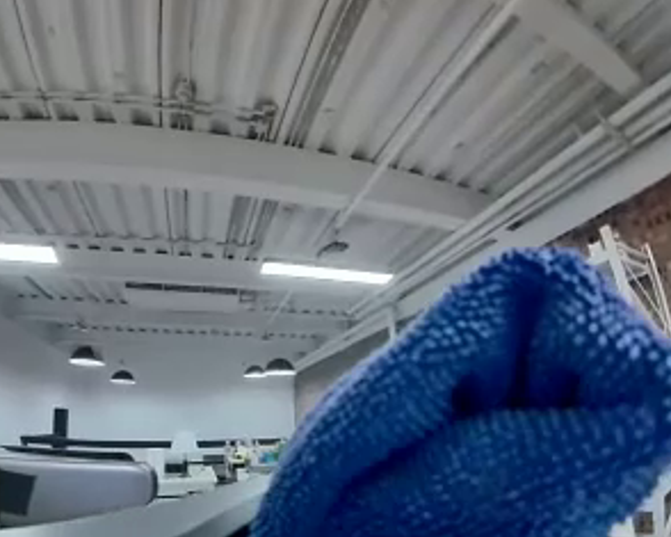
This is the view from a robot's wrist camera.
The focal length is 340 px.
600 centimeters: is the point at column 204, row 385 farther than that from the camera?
no
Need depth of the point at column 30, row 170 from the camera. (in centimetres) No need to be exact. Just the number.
163
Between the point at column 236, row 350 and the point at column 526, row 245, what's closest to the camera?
point at column 526, row 245
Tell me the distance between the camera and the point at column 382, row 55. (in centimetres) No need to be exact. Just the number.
170
